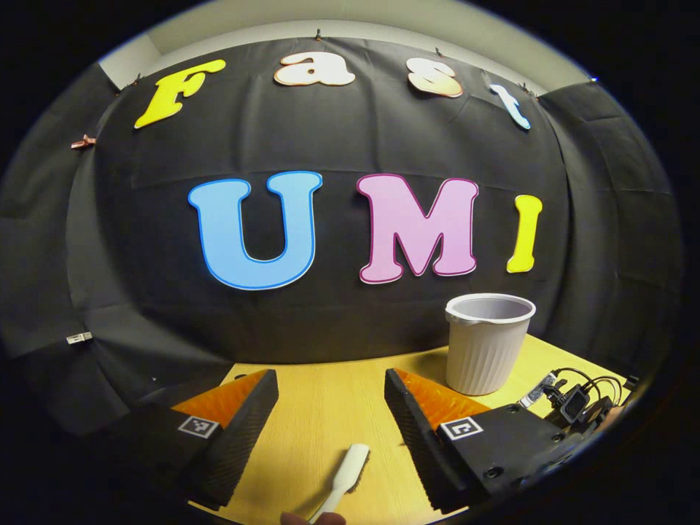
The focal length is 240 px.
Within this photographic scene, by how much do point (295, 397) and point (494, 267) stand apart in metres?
0.727

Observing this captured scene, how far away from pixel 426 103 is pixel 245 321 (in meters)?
0.846

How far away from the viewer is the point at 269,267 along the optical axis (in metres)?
0.521

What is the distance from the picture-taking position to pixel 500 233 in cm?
60.8

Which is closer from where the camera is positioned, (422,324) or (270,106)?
(270,106)

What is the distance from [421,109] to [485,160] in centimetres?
24.7

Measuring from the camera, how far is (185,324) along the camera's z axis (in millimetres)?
524

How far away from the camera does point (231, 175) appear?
1.482 feet

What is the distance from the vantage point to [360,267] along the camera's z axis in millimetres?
568

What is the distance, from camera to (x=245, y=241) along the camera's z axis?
1.641 ft

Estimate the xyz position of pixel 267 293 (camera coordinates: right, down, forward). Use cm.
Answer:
(-20.4, 8.8, 55.0)

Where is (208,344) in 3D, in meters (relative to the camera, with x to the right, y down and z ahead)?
(-0.414, 0.276, 0.557)

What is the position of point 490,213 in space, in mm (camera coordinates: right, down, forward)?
(416, -165, 585)

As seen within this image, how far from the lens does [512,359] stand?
0.430 m

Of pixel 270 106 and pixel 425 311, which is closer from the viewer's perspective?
pixel 270 106

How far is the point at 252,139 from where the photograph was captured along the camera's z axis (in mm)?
439

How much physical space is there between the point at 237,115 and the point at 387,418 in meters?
0.910

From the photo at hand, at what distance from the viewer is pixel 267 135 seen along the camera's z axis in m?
0.446

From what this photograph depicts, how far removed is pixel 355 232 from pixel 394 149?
25.4 centimetres

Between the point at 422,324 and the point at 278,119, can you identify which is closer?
the point at 278,119

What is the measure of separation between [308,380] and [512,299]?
64.2 centimetres
